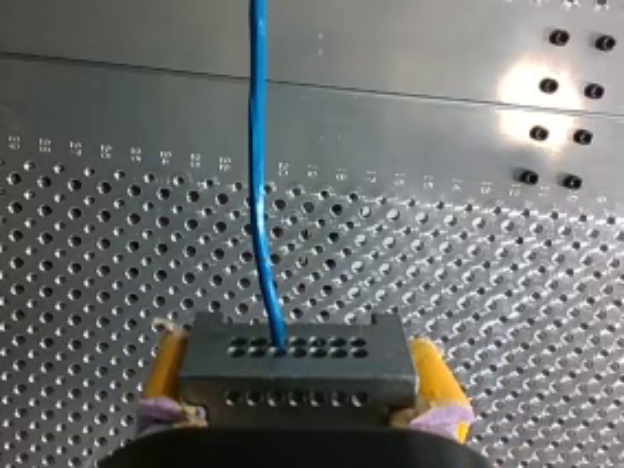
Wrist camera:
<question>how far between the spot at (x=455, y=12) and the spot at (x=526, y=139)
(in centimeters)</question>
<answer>My estimate is 9.6 cm.</answer>
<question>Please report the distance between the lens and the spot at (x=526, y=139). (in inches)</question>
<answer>Close to 17.7 in.</answer>
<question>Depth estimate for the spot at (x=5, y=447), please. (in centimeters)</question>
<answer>Roughly 50.0 cm.</answer>
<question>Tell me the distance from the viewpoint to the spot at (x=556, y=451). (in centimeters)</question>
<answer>About 51.9 cm from the camera.</answer>
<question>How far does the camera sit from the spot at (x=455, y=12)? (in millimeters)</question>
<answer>Depth: 426 mm.</answer>
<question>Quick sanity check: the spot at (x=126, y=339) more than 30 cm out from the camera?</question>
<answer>Yes</answer>
